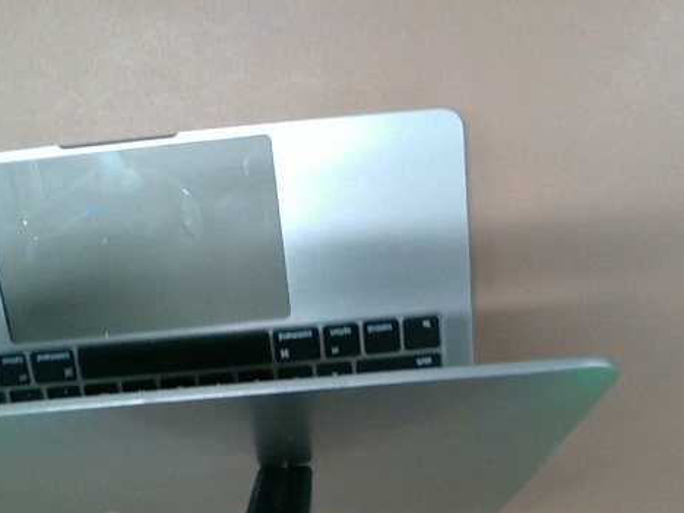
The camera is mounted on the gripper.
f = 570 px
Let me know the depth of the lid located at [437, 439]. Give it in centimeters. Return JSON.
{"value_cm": 15.9}

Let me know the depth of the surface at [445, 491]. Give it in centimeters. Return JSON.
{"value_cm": 19.7}

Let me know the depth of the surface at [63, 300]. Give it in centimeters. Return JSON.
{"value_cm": 26.1}

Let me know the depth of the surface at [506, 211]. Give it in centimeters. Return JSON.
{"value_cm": 27.0}

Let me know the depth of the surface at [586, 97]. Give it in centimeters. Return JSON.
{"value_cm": 26.4}

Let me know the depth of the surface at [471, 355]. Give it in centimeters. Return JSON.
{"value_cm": 27.2}

